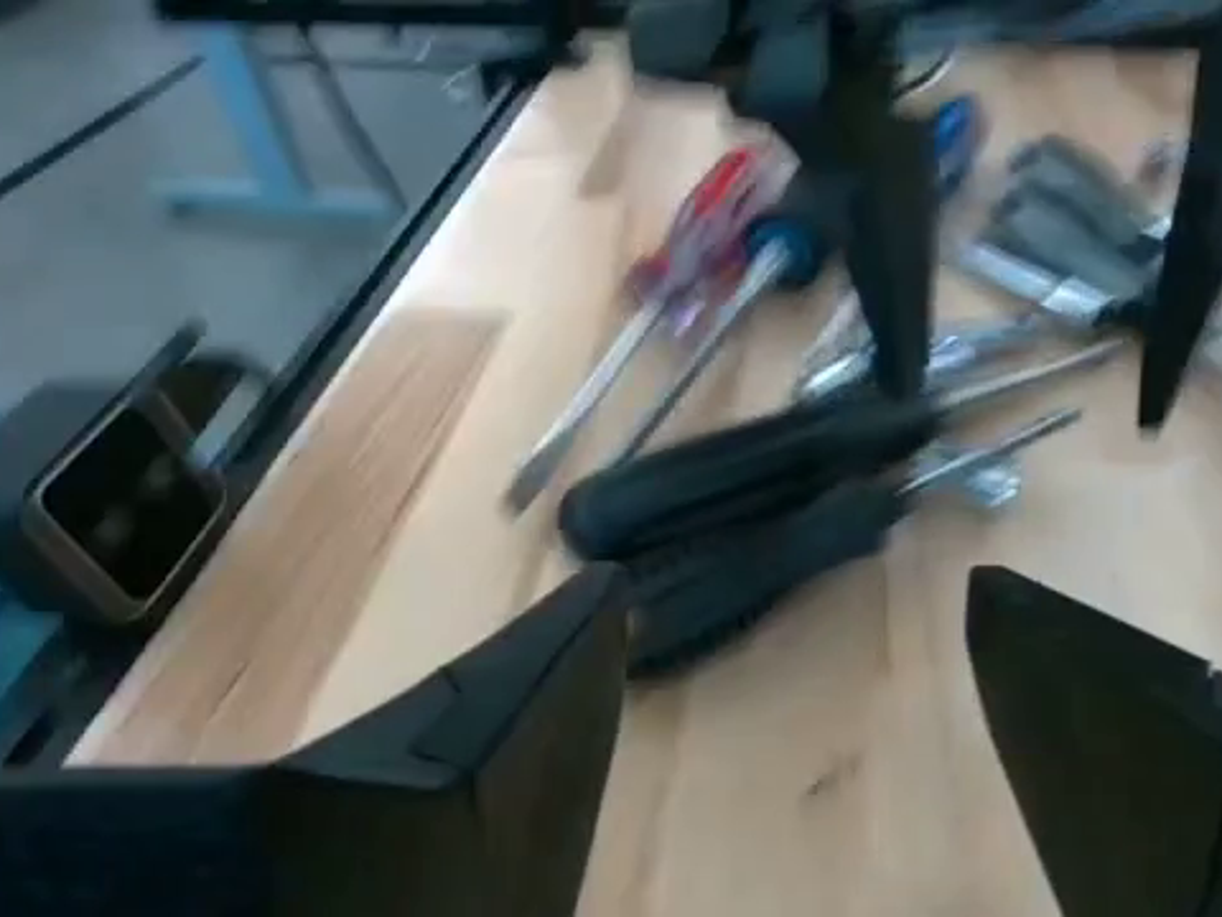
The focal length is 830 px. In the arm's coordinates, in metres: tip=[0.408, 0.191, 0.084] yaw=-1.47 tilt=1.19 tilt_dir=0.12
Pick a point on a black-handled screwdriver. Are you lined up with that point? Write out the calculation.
Black-handled screwdriver: at (742, 475)
Going straight down, the gripper lands at: (789, 866)
Offset right in the picture ≈ -0.009 m
Offset up in the picture ≈ 0.087 m
Picture right, in the arm's axes = (cos(yaw), sin(yaw)) = (cos(-1.47), sin(-1.47)) = (0.101, -0.995)
Picture up, in the arm's axes = (-sin(yaw), cos(yaw)) = (0.995, 0.101)
Move = offset right · picture right + offset up · picture up = -0.009 · (0.101, -0.995) + 0.087 · (0.995, 0.101) = (0.086, 0.018) m
Target = tip + move = (0.408, 0.191) + (0.086, 0.018) = (0.494, 0.209) m
Length of the move = √(0.086² + 0.018²) = 0.088 m
Lined up (within 0.02 m)? 0.088 ≥ 0.02, so no
